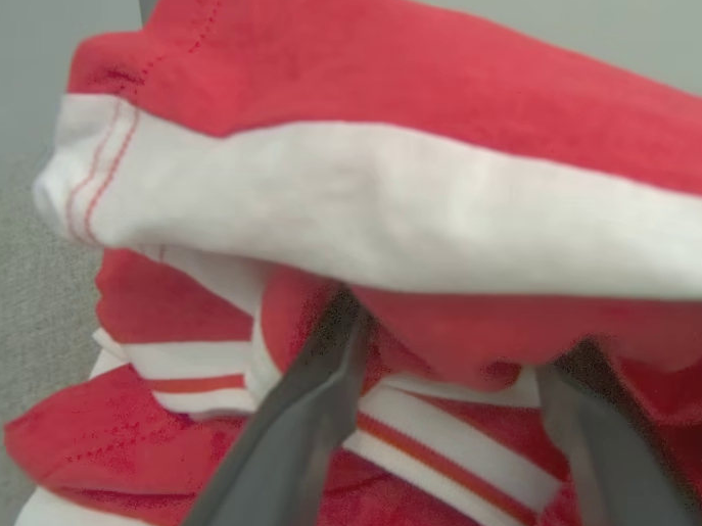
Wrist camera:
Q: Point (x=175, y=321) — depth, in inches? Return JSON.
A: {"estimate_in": 5.4}
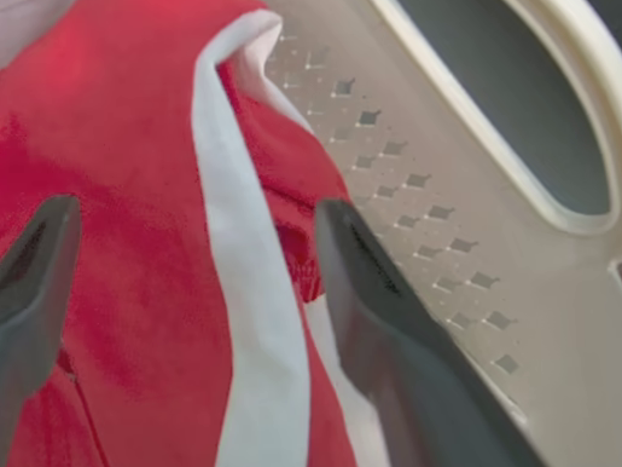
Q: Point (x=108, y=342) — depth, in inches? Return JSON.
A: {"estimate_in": 5.3}
